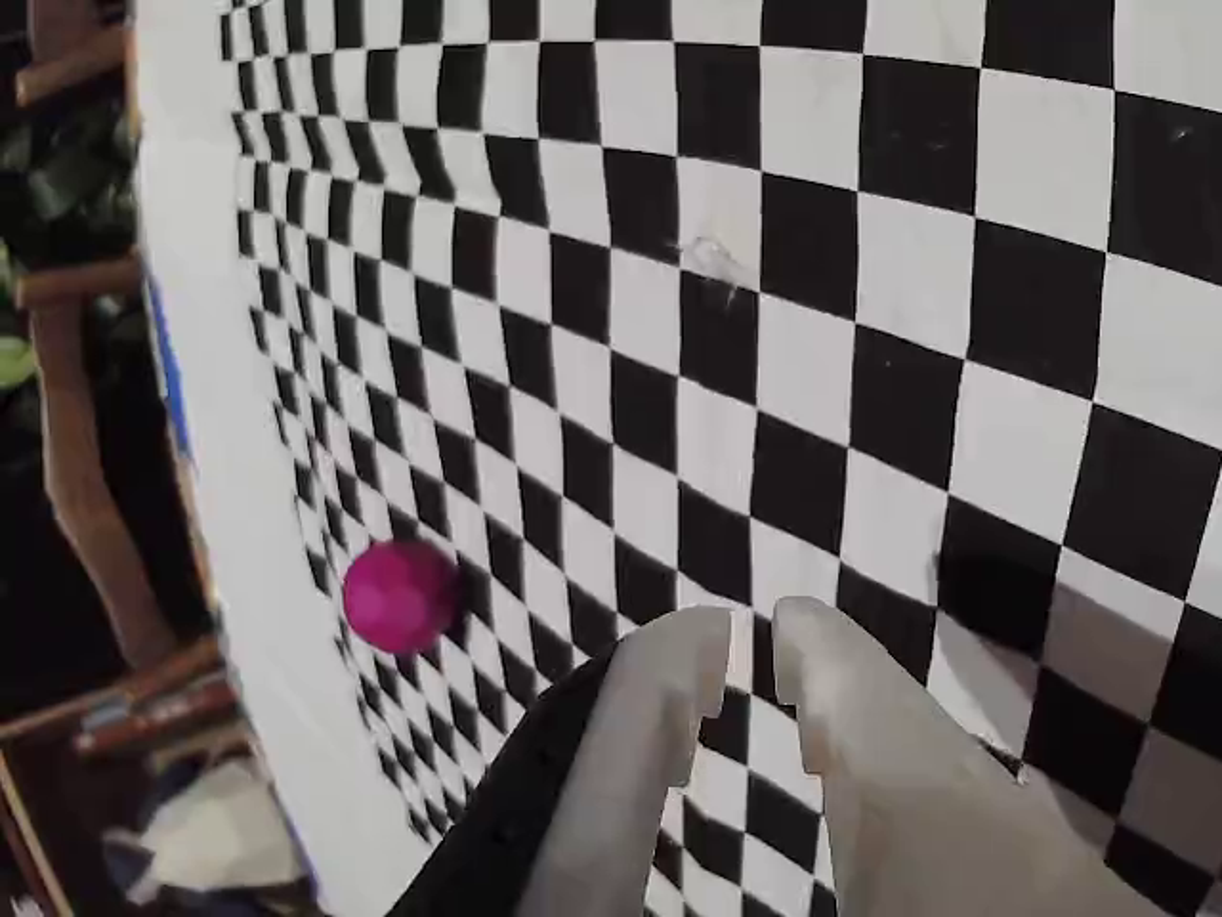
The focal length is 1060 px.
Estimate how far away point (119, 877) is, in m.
1.094
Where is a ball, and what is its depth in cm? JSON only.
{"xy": [398, 591], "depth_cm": 27.8}
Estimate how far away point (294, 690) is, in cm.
51.5
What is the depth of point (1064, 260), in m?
0.121
